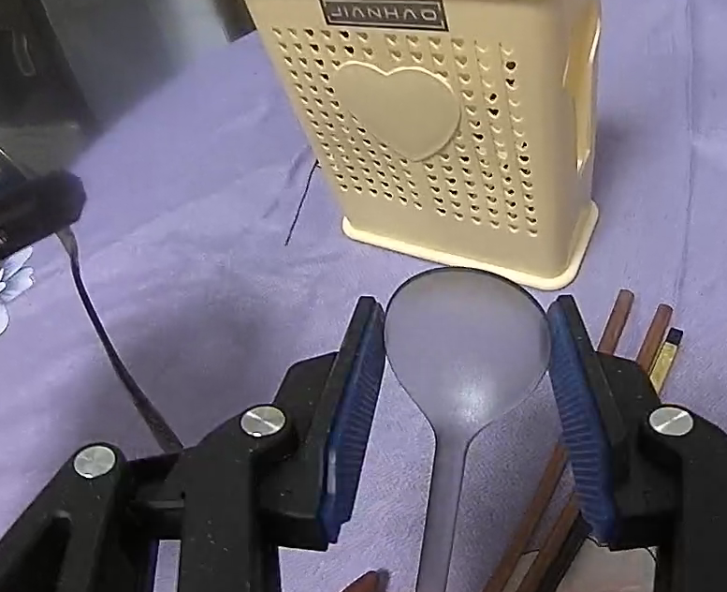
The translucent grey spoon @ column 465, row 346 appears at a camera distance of 12.2 centimeters.
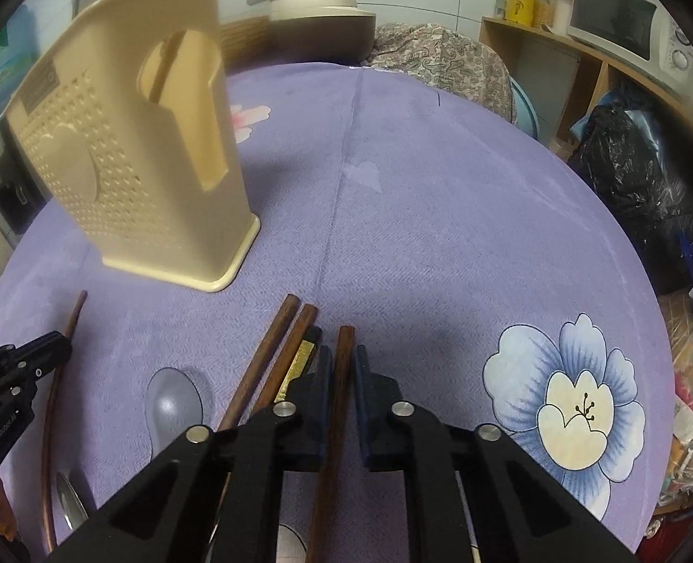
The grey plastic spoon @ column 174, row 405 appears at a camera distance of 11.2 centimeters.
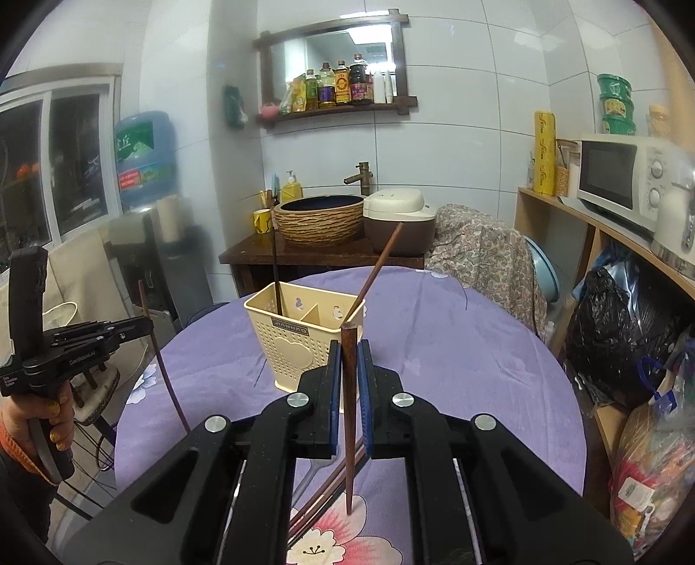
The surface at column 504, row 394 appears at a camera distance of 32.4 centimeters.
